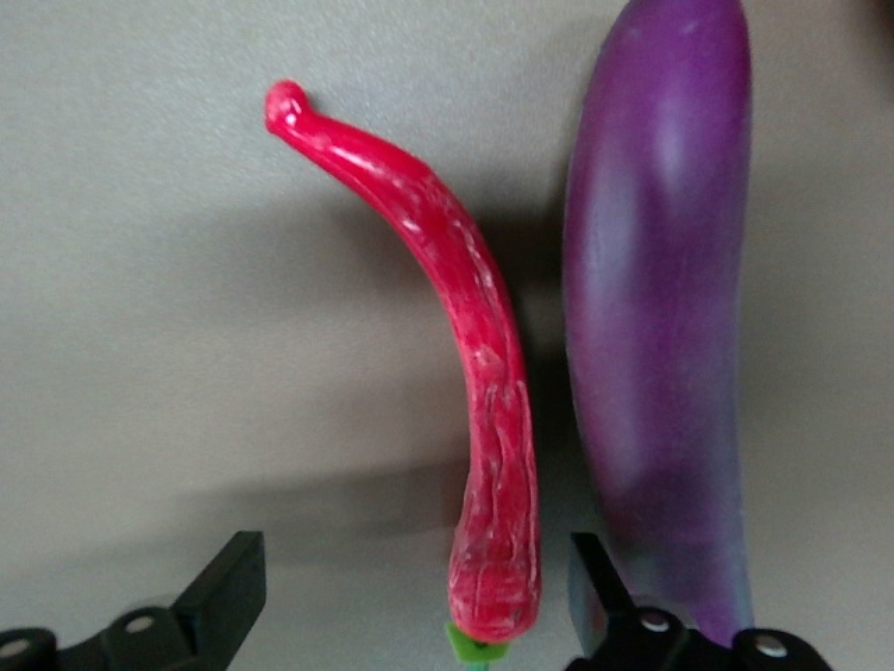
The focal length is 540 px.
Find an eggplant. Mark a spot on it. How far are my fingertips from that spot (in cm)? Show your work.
Where the fingertips would meet: pixel (417, 546), depth ≈ 16.4 cm
Eggplant: pixel (665, 322), depth ≈ 12.3 cm
Forward = object depth − fingertip depth = 12.3 − 16.4 = -4.1 cm
Right of the fingertips ≈ 5.9 cm
Down from the fingertips ≈ -6.7 cm
Straight-line distance = √(forward² + right² + down²) = √((-4.1)² + 5.9² + (-6.7)²) = 9.8 cm
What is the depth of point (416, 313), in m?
0.15
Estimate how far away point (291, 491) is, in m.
0.16
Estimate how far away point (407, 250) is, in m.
0.14
